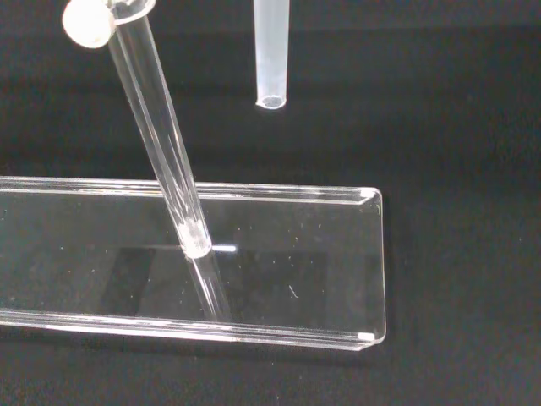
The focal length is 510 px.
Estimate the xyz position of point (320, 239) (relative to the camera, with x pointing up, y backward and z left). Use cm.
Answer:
(-2.0, -28.4, -2.6)

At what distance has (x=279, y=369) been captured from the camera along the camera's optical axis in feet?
0.784

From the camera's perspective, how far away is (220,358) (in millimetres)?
245

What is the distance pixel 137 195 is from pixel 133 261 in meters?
0.050

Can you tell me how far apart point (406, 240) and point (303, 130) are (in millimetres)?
109

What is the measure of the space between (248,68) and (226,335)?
22.4 centimetres

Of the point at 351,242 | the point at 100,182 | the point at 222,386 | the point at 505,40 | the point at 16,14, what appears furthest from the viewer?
the point at 16,14

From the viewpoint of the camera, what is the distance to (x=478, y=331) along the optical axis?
24.4 cm

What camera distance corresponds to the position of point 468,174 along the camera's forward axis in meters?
0.310

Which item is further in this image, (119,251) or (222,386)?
(119,251)

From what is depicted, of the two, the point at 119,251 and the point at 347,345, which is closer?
the point at 347,345

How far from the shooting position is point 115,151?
0.348 meters

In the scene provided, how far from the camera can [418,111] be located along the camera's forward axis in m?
0.351

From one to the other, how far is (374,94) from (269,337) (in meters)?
0.200

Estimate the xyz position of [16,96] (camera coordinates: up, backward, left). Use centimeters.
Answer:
(8.3, -39.8, 19.6)

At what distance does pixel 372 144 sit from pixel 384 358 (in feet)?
0.479

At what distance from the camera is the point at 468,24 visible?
0.416m

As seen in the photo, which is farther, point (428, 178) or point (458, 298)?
point (428, 178)

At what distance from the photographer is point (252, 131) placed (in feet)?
1.153

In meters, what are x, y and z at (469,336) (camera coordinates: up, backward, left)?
(-0.062, -0.243, -0.092)

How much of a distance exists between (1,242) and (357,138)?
0.738 ft

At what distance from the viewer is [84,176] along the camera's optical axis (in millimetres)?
334

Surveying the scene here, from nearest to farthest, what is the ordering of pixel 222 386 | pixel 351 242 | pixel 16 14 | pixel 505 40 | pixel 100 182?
pixel 222 386 < pixel 351 242 < pixel 100 182 < pixel 505 40 < pixel 16 14
